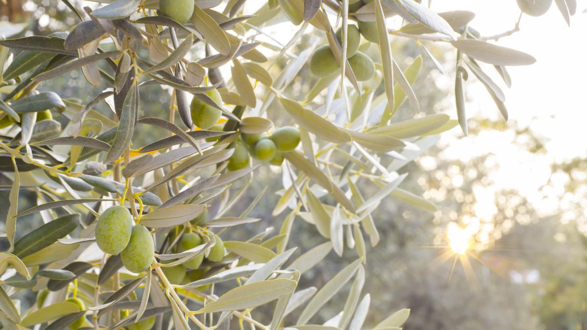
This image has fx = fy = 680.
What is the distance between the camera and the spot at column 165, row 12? 0.295 m
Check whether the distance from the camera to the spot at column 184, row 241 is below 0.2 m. no
